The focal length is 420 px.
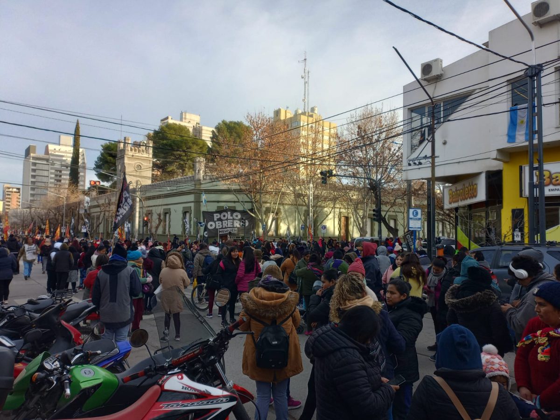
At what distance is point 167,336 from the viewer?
3602 mm

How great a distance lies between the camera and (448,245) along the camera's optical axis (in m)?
10.9

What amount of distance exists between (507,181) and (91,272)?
17837mm

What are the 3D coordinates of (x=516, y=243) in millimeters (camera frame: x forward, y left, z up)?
(10805, -6115, -863)

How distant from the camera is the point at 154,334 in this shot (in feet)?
27.7

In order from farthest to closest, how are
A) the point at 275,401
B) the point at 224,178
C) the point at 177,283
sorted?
1. the point at 224,178
2. the point at 177,283
3. the point at 275,401

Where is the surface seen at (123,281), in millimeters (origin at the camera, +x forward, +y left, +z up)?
(6090, 2276, -1045)

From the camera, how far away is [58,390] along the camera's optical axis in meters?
3.36

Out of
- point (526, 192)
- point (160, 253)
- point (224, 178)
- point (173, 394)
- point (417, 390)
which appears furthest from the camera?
point (224, 178)

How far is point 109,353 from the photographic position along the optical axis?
13.5 feet

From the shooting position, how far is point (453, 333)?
2.35 m

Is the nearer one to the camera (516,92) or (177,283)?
(177,283)

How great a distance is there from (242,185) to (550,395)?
3487cm

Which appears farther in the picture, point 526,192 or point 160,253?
point 526,192

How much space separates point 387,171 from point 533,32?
553 inches

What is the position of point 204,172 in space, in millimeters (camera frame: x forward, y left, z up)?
(44125, 7963, 3920)

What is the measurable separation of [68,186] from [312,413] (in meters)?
67.9

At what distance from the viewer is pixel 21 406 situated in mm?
3627

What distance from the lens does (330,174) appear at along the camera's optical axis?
2361 centimetres

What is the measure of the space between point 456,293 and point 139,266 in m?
6.23

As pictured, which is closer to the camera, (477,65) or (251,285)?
(251,285)

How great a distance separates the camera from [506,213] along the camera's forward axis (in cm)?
1889

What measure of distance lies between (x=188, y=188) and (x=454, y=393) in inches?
1721
